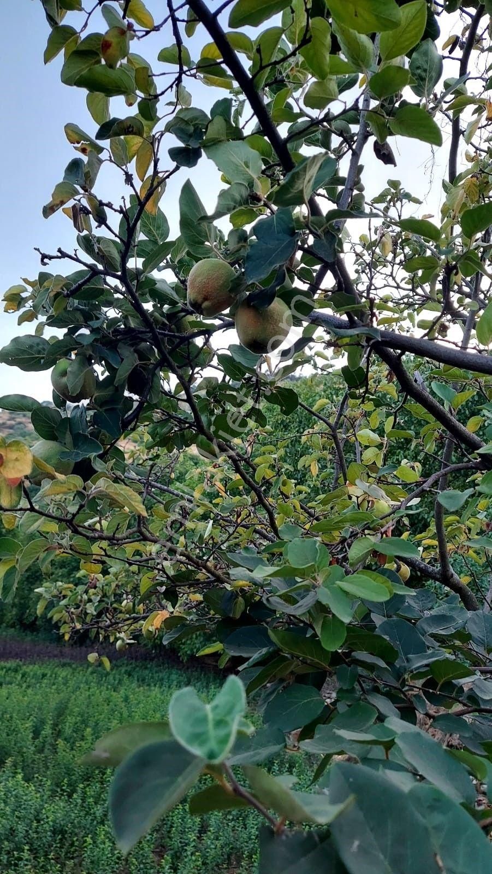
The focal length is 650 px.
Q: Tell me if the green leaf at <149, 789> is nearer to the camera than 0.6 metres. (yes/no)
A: yes
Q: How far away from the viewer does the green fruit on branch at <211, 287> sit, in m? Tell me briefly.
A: Looks like 0.855 metres.
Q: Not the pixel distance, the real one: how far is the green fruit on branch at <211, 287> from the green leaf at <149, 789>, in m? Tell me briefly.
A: Somewhere around 0.626 metres.
